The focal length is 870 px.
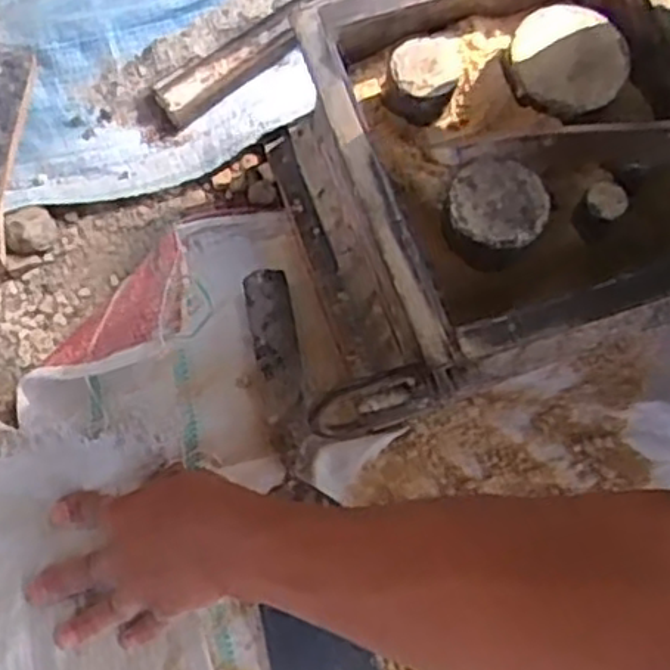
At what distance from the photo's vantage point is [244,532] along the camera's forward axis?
401 mm

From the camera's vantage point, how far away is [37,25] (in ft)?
2.029

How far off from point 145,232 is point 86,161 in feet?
0.216

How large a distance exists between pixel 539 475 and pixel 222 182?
0.979 ft

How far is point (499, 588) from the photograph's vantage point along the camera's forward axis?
28.6 centimetres

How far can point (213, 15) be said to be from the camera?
65.0cm

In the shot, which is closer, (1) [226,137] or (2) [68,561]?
(2) [68,561]

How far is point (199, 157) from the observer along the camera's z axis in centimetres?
61.7

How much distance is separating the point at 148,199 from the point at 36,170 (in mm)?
82

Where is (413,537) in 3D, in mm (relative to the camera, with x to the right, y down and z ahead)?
(29, 76, 331)

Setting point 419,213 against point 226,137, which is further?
point 226,137

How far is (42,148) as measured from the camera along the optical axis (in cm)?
61.0

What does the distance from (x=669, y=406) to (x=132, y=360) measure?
35.5 cm

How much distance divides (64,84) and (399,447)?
13.82 inches

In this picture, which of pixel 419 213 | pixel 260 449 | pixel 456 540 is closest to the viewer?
pixel 456 540

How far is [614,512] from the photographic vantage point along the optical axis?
0.293 metres

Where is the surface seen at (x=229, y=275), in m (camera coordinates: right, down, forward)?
(-0.074, -0.042, 0.606)

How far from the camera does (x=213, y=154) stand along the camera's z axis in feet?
2.021

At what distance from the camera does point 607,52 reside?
54.2 cm

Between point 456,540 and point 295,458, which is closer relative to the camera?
point 456,540

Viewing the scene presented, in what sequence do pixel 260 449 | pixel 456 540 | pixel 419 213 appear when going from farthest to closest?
pixel 260 449 → pixel 419 213 → pixel 456 540

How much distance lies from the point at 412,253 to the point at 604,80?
16.5 cm

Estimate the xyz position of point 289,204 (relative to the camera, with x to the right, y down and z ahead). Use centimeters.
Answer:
(-3.2, -9.2, 60.9)
